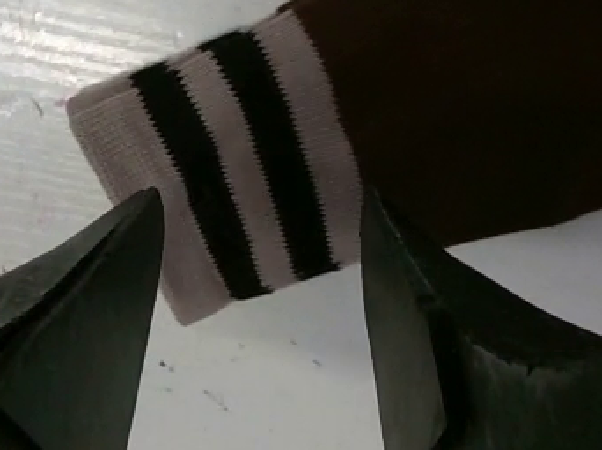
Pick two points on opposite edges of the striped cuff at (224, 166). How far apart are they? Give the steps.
Actual span ≈ 6.9 cm
Endpoints: (181, 55), (272, 289)
Apparent span = √((272 − 181)² + (289 − 55)²) = 251 px
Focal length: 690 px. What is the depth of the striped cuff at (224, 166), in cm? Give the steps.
Depth = focal length × actual span ÷ apparent span = 690 × 6.9 ÷ 251 = 19.0 cm
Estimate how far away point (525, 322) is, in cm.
7.9
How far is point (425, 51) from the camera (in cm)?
16.3
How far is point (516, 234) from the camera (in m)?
0.186
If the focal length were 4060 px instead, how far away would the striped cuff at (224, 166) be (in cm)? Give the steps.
Depth = focal length × actual span ÷ apparent span = 4060 × 6.9 ÷ 251 = 111.6 cm
